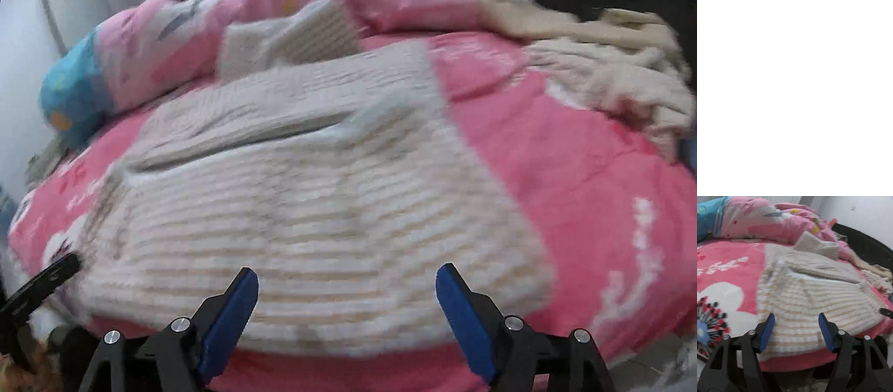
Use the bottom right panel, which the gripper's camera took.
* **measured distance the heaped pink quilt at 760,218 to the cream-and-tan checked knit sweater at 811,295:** 0.48 metres
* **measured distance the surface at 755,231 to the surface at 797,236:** 0.25 metres
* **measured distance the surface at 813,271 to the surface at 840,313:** 0.14 metres
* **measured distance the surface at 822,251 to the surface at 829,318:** 0.33 metres
